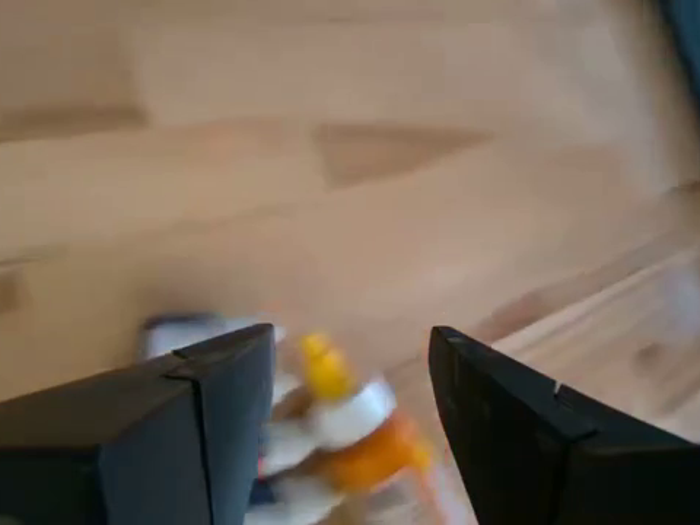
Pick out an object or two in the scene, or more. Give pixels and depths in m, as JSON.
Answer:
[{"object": "yellow cap", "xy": [327, 371], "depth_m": 0.182}]

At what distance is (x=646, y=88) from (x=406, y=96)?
0.272 meters

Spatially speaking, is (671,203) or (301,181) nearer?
(301,181)

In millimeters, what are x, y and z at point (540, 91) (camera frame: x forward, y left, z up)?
(340, -132, 119)

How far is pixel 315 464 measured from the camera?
175 millimetres

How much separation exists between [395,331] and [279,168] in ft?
0.311

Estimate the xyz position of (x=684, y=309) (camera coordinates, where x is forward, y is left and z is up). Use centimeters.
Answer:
(37.0, -24.8, -3.5)

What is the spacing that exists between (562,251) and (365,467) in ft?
0.680

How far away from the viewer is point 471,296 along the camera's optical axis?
262 millimetres

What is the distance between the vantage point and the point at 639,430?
0.206 feet

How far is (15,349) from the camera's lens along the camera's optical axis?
0.486 feet

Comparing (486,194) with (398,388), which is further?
(486,194)

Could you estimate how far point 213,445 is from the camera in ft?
0.202

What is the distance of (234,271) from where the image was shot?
0.194 metres

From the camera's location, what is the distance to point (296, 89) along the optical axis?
232 millimetres

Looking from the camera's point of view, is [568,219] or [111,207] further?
[568,219]

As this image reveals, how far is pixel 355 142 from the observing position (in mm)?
243

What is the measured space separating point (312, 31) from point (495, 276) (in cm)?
16.6
